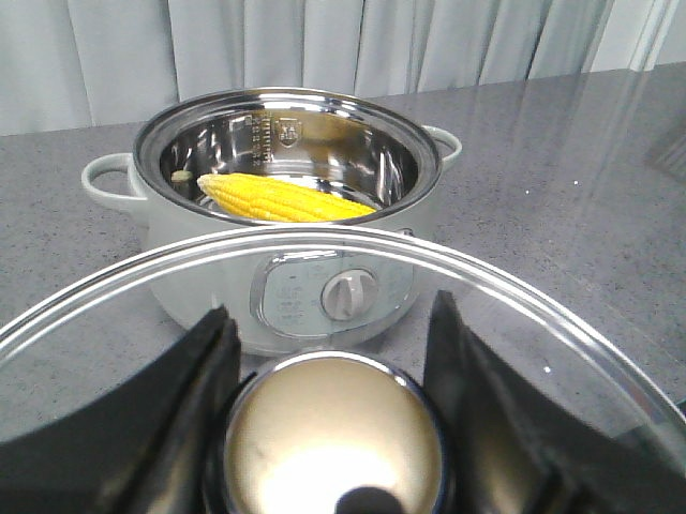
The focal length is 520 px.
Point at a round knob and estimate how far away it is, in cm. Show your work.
Location: (348, 295)
Edges: (323, 306), (375, 283)
Size in the image = √((375 - 323)² + (306 - 283)²) = 57 px
Physical size ≈ 3.8 cm
Distance = focal length × physical size / size in the image = 520 × 3.8 / 57 = 34.7 cm
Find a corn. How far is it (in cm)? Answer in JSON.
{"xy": [270, 198], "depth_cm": 42.8}
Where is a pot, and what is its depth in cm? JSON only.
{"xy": [341, 145], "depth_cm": 50.9}
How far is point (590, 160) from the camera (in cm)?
74.9
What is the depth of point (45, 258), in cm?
48.4
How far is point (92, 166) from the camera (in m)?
0.385
